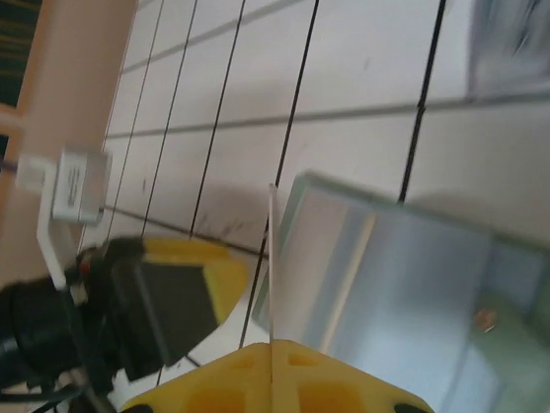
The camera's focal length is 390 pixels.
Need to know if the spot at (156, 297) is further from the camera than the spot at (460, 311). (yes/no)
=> yes
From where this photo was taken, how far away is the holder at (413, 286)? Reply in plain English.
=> I'd estimate 18.7 cm.
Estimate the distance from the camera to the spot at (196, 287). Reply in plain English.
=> Somewhere near 20.9 cm.
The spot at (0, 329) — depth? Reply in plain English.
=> Depth: 19.9 cm.
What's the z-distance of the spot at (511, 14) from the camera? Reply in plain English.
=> Looks like 18.7 cm.
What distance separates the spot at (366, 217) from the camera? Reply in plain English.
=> Approximately 21.9 cm.
